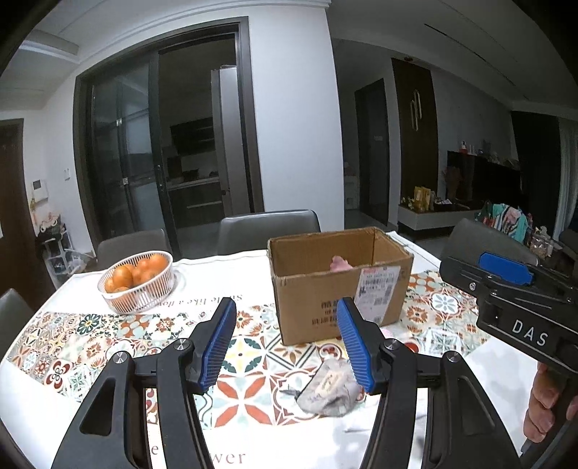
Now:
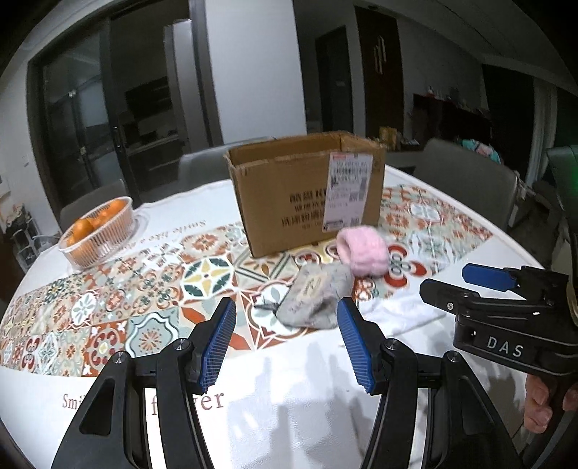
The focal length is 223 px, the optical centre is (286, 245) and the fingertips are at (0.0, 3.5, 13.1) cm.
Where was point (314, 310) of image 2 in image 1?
[327, 403]
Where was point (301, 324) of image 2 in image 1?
[316, 412]
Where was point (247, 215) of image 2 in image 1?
[283, 313]
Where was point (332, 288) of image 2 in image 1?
[345, 388]
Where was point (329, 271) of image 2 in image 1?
[345, 371]
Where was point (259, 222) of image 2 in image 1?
[293, 320]
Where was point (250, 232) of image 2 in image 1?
[284, 327]
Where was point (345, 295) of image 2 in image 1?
[354, 396]
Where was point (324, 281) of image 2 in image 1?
[340, 380]
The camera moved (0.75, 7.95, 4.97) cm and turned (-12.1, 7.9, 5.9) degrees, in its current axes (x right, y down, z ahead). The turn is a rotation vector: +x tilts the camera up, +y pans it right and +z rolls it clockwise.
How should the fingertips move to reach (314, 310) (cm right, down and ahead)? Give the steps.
Match in image 1: (327, 403)
Lens distortion: too large to triangulate
Depth by eye: about 22.8 cm
Right of the camera: about 2.9 cm
Down from the camera: about 6.9 cm
From the fingertips = (right, down, depth) - fingertips = (2.9, 6.9, 22.8) - (0.0, 3.5, 13.1) = (2.9, 3.4, 9.7) cm
Would closing now pinch that exact spot? no
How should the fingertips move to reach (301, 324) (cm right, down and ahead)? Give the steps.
Match in image 1: (316, 412)
Lens distortion: too large to triangulate
Depth by eye: about 23.2 cm
Right of the camera: about 1.7 cm
Down from the camera: about 8.7 cm
From the fingertips = (right, down, depth) - fingertips = (1.7, 8.7, 23.2) - (0.0, 3.5, 13.1) = (1.7, 5.2, 10.1) cm
Would closing now pinch that exact spot? no
